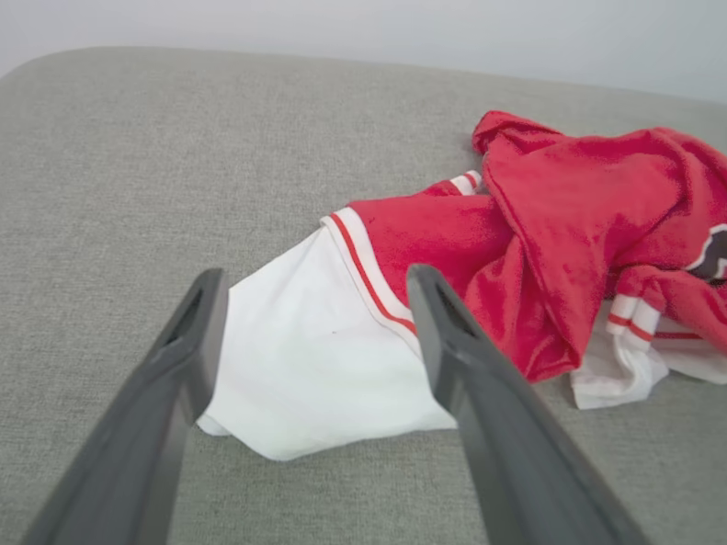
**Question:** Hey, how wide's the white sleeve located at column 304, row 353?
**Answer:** 8.9 cm.

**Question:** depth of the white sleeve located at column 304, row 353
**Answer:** 20.8 cm.

